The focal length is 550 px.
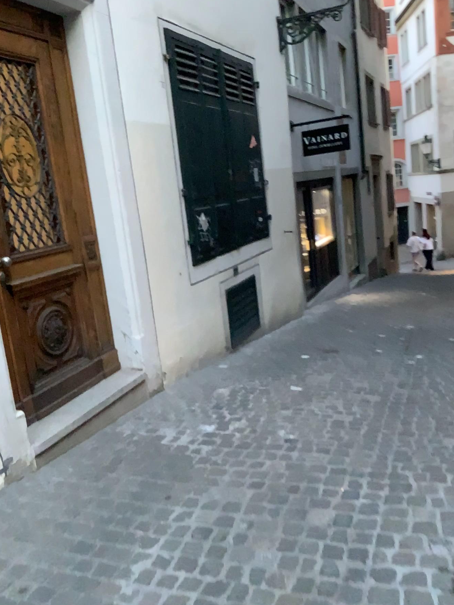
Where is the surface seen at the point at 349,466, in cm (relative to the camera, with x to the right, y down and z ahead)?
(64, 85, 287)

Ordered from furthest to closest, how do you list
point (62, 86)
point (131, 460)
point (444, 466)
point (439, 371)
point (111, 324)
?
point (439, 371), point (111, 324), point (62, 86), point (131, 460), point (444, 466)

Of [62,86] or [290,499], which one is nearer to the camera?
[290,499]

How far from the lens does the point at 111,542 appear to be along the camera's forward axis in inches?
92.9

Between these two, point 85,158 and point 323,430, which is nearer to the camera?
point 323,430

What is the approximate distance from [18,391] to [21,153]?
144 centimetres

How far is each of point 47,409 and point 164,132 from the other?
7.99 ft

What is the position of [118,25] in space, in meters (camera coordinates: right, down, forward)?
(-0.79, -2.02, 3.94)

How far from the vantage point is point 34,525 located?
8.31 feet

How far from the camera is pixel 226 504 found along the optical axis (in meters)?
2.59

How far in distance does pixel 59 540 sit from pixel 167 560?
0.52 meters

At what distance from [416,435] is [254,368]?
6.34ft

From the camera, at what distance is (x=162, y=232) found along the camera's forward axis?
449cm

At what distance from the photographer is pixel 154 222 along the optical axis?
4404mm

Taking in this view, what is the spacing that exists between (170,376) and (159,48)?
270 centimetres

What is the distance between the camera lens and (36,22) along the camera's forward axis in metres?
3.47

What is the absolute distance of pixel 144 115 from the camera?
4.28 m

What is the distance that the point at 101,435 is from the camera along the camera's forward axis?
355 cm

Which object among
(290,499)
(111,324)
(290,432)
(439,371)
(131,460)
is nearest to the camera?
(290,499)

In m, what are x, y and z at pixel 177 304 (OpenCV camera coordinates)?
(-0.42, 0.02, 4.65)

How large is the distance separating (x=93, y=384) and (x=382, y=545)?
2406 millimetres

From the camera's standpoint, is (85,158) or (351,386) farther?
(351,386)

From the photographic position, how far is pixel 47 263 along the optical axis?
11.7 ft
